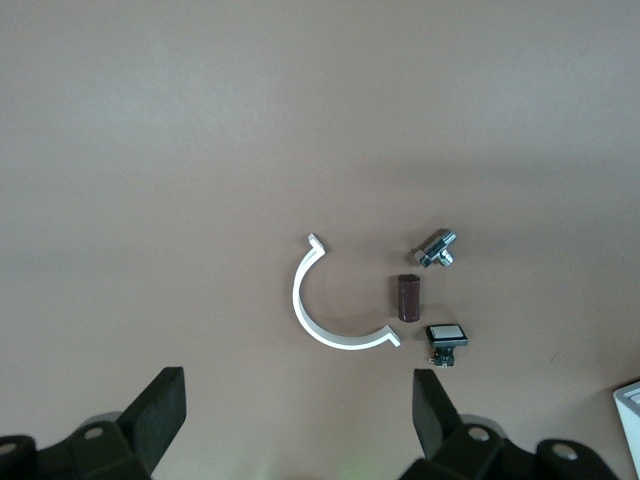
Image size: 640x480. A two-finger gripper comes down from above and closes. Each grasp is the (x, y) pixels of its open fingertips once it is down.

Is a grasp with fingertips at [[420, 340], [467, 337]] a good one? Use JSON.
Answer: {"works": true}

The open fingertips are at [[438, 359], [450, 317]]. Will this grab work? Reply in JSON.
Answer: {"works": false, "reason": "slips"}

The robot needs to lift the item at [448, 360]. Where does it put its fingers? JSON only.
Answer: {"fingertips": [[416, 342], [470, 339]]}

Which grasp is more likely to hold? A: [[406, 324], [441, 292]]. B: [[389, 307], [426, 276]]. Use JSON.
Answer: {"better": "B", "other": "slips"}

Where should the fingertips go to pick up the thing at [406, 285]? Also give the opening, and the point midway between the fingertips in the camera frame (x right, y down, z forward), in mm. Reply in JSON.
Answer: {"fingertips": [[389, 297], [424, 295]], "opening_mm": 49, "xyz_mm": [117, 73, 544]}

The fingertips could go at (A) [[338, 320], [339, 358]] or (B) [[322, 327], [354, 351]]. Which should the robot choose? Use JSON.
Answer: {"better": "A", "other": "finger_hits_object"}

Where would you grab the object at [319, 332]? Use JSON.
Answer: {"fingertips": [[300, 329], [318, 316]]}

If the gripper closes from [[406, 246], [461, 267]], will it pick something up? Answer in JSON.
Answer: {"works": true}

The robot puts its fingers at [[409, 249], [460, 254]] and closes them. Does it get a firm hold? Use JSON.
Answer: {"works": true}

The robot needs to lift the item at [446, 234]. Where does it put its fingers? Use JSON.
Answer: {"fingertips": [[414, 266], [457, 225]]}

